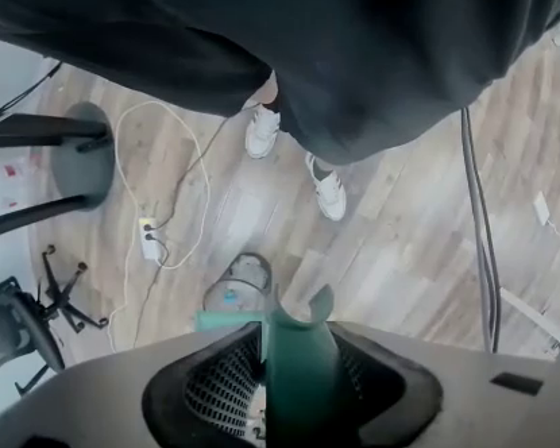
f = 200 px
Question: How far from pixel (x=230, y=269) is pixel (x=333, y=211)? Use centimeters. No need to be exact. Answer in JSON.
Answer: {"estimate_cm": 51}

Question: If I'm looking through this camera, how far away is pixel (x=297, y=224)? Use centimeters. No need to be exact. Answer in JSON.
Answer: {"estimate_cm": 83}

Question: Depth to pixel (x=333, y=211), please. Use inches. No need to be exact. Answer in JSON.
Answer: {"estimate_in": 29}

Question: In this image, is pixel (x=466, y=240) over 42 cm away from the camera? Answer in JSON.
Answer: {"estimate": true}

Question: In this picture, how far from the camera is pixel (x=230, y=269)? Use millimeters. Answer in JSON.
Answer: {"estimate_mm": 881}

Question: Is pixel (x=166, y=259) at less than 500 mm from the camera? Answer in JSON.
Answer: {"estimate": false}

